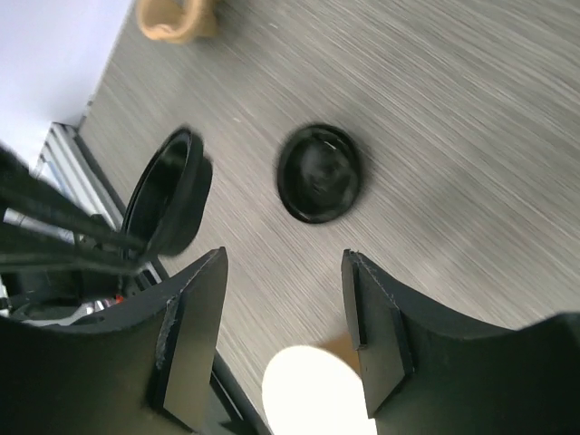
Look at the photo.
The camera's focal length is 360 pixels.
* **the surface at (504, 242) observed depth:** 254 mm.
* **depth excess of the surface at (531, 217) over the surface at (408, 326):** 169 mm.
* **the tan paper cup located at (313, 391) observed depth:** 238 mm.
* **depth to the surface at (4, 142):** 594 mm.
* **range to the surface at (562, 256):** 236 mm.
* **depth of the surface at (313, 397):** 238 mm.
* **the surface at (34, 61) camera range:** 526 mm.
